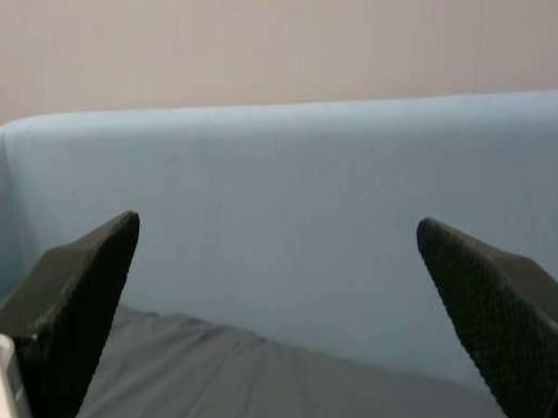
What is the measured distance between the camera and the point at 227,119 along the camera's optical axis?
28.28 inches

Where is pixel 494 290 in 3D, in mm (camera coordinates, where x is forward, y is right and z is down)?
(96, 55, 16)

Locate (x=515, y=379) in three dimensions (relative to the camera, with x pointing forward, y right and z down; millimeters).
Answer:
(91, 58, 32)

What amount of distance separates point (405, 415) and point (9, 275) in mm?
971

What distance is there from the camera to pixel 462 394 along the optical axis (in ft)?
1.850

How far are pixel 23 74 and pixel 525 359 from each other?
1222mm

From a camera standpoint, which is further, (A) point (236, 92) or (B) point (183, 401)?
(A) point (236, 92)

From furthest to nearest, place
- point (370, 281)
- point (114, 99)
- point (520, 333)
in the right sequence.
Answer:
1. point (114, 99)
2. point (370, 281)
3. point (520, 333)

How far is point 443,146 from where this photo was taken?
600mm

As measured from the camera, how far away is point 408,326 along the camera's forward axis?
2.102 feet

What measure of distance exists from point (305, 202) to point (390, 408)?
11.64 inches

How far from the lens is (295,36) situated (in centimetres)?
76.0

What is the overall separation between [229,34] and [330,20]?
0.722 feet

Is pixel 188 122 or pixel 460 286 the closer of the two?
pixel 460 286

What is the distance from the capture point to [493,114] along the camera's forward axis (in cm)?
58.8

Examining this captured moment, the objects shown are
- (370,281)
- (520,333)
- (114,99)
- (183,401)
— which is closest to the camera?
(520,333)

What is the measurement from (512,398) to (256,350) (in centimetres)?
57.0

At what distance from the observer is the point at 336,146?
2.121 feet

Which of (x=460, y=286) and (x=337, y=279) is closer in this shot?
(x=460, y=286)

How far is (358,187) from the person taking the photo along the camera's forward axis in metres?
0.642

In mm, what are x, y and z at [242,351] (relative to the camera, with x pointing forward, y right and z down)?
(623, -66, 192)

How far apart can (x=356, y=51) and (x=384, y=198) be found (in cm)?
24.8

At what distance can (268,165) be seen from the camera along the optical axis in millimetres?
686
